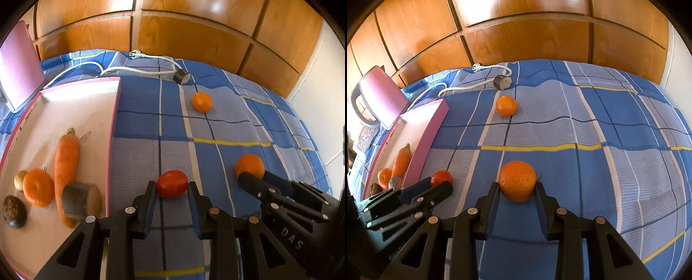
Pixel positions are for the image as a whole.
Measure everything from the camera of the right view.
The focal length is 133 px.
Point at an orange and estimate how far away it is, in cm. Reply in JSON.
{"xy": [517, 181], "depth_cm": 10.7}
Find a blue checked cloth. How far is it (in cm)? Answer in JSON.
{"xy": [606, 172], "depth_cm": 12.5}
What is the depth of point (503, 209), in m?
0.125
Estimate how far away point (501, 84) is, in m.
0.247
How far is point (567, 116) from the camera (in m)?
0.178
